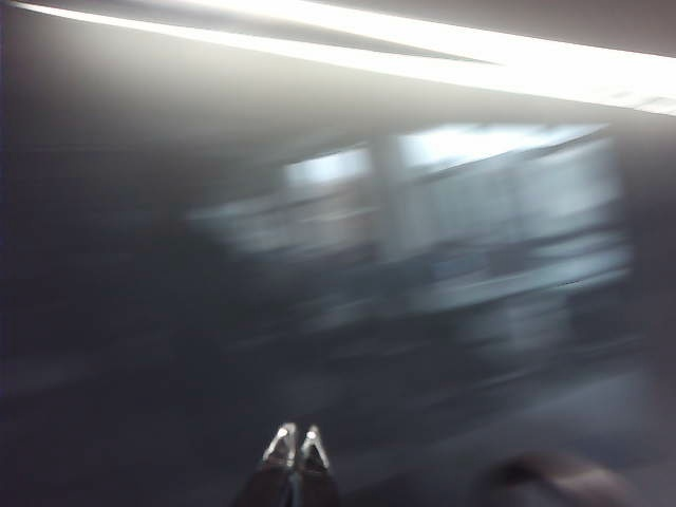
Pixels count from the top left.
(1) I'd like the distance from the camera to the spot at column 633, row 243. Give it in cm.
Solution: 73.8 cm.
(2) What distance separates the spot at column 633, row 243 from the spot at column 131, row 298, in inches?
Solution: 27.8 in.
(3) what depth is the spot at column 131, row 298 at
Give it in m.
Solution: 0.492 m.
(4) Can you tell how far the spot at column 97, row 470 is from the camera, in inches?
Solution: 18.4 in.
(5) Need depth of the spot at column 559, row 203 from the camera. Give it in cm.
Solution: 69.7 cm.
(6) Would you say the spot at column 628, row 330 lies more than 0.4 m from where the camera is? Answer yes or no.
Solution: Yes.
